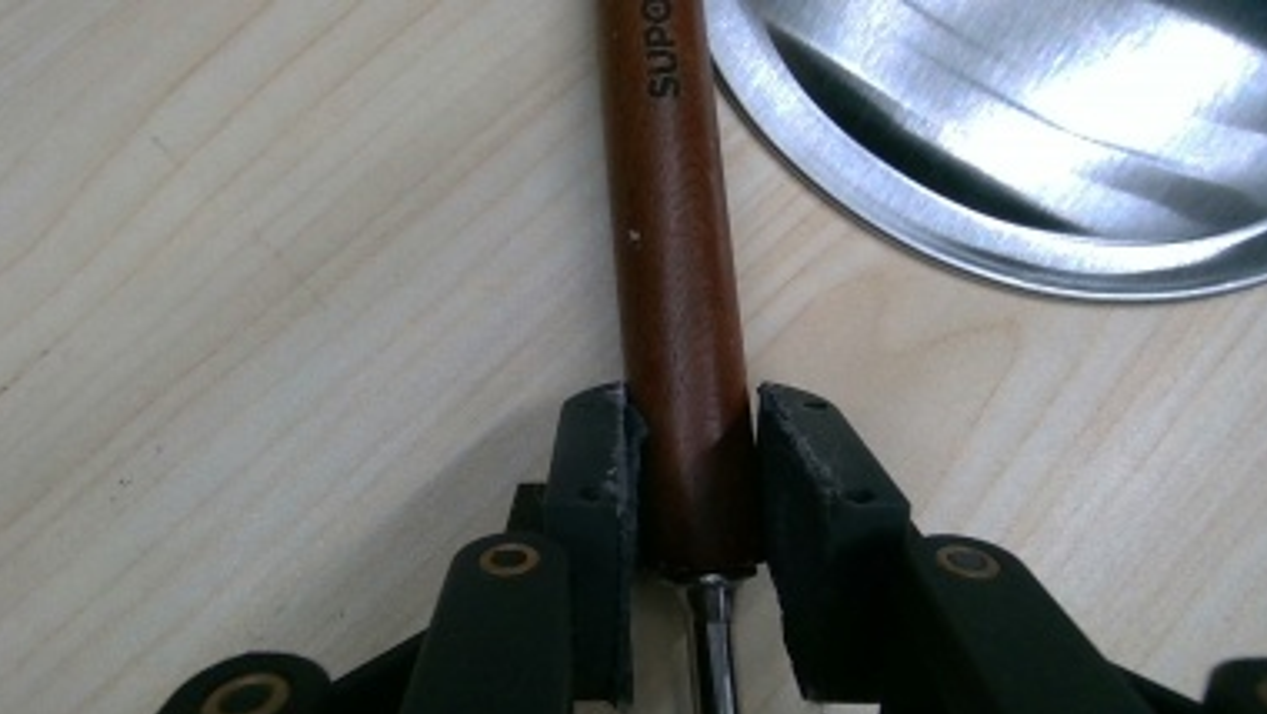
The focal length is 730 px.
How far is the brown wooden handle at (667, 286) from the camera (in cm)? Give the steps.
Physical span ~ 1.5 cm
Edge pixels: (617, 292), (733, 280)
Span in the image = sqrt((733 - 617)**2 + (292 - 280)**2) = 117 px
Distance from the camera = focal length * physical span / span in the image = 730 * 1.5 / 117 = 9.4 cm
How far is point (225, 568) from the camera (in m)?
0.11
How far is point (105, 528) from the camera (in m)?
0.11
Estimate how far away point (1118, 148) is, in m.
0.12
